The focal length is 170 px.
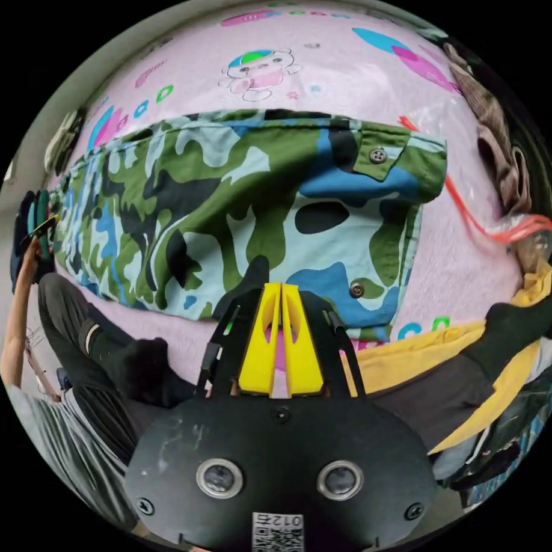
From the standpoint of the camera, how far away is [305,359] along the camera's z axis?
6.6 cm

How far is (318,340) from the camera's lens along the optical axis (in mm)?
74

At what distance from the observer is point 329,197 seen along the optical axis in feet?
0.593

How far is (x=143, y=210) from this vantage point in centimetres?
21.6

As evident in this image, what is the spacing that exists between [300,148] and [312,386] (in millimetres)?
218

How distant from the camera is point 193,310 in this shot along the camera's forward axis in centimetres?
23.3

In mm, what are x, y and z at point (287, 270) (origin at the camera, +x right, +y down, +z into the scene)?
(15, -7, 214)

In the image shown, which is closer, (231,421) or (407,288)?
(231,421)

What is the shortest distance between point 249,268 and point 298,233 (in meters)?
0.076

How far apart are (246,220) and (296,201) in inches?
2.56

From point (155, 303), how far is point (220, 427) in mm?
270

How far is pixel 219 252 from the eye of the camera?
0.701 ft

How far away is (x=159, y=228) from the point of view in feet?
0.709

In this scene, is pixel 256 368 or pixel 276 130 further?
pixel 276 130

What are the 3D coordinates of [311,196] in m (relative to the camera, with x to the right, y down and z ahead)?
(0.041, -0.092, 0.183)

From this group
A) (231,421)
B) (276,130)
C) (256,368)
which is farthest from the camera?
(276,130)

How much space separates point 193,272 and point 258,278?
0.313 ft

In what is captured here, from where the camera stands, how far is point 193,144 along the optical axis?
18.2cm

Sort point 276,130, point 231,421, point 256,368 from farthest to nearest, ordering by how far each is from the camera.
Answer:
point 276,130 > point 256,368 > point 231,421

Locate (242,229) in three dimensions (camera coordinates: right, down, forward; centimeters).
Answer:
(-4.2, -5.8, 20.5)

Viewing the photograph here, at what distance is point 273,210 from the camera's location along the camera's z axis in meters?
0.198

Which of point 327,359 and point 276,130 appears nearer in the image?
point 327,359

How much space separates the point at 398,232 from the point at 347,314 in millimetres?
129
